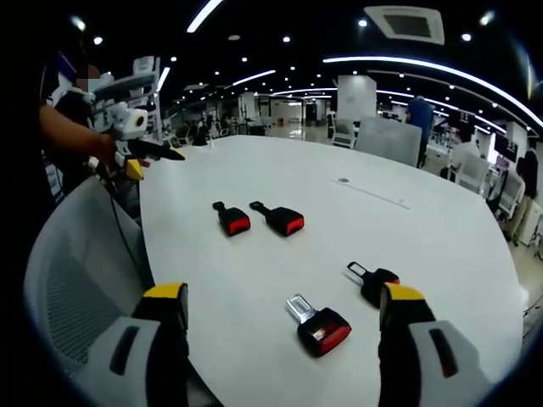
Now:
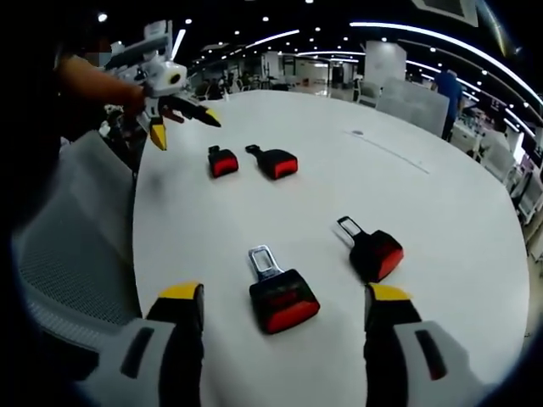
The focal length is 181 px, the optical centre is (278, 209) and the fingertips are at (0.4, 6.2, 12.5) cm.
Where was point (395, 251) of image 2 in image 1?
[395, 281]
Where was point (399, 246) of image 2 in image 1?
[396, 277]
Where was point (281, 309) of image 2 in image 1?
[324, 337]
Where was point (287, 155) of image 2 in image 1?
[293, 213]
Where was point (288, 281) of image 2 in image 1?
[325, 317]
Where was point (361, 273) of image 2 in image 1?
[373, 302]
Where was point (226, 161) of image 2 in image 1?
[240, 221]
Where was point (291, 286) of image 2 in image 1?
[328, 319]
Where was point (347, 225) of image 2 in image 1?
[355, 268]
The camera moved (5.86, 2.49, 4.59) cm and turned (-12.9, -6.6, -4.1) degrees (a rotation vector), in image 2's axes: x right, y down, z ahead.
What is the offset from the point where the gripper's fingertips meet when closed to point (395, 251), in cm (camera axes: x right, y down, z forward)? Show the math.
In image 1: (395, 281)
Lens distortion: too large to triangulate
Estimated depth: about 14.8 cm
Right of the camera: about 11.7 cm
Down from the camera: about 4.2 cm
From the fingertips = (right, down, depth) - fingertips = (11.7, 4.2, 14.8) - (0.4, 6.2, 12.5) = (11.3, -2.0, 2.3) cm
If I closed now, would that point be between the fingertips? no
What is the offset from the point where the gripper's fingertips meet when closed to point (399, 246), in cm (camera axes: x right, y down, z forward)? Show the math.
In image 1: (396, 277)
Lens distortion: too large to triangulate
Estimated depth: about 15.1 cm
Right of the camera: about 12.3 cm
Down from the camera: about 3.7 cm
From the fingertips = (right, down, depth) - fingertips = (12.3, 3.7, 15.1) - (0.4, 6.2, 12.5) = (11.9, -2.5, 2.6) cm
If I closed now, would that point be between the fingertips? no
